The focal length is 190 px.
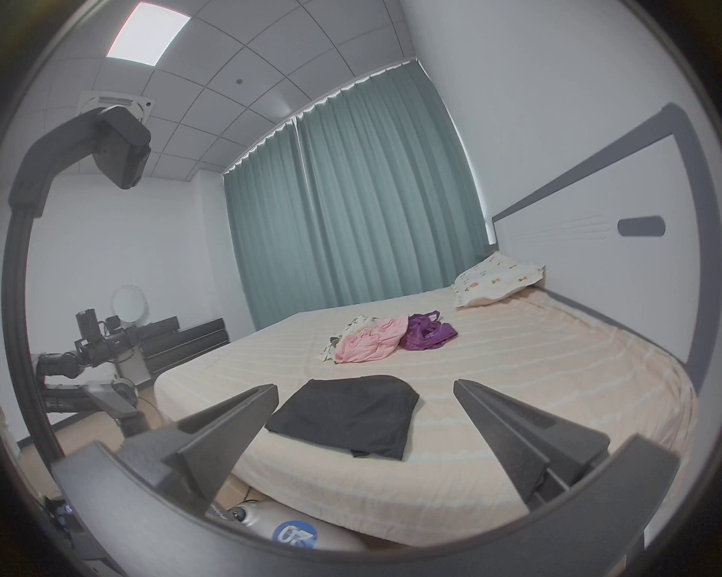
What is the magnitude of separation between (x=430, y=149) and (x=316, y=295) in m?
2.007

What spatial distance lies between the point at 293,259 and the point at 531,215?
2325 millimetres

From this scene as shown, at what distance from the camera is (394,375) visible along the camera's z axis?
0.512 meters

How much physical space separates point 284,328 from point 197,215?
8.359ft

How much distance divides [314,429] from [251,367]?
58.9 cm

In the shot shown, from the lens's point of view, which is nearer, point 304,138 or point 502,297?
point 502,297

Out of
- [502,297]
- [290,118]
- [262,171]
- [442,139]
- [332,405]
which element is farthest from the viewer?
[262,171]

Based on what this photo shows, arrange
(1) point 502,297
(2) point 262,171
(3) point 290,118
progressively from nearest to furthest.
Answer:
(1) point 502,297
(3) point 290,118
(2) point 262,171

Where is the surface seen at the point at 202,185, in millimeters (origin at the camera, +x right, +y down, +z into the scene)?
(-2452, -1608, 2296)

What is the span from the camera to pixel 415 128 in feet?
5.150

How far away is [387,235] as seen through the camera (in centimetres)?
189.5

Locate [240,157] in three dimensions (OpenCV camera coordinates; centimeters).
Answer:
(-187.3, -206.5, 239.6)

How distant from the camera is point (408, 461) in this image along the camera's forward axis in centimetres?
23.9

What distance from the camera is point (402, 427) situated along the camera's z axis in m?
0.297

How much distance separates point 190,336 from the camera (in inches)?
78.56

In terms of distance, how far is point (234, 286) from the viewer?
2667 millimetres

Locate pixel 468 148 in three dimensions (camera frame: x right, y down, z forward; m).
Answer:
(0.931, -1.208, 1.319)

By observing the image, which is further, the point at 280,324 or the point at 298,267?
the point at 298,267

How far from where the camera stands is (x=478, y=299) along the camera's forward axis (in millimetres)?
817

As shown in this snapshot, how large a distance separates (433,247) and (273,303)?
86.01 inches

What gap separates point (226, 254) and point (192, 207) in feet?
3.468

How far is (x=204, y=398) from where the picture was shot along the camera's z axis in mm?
532

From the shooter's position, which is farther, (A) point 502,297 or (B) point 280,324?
(B) point 280,324
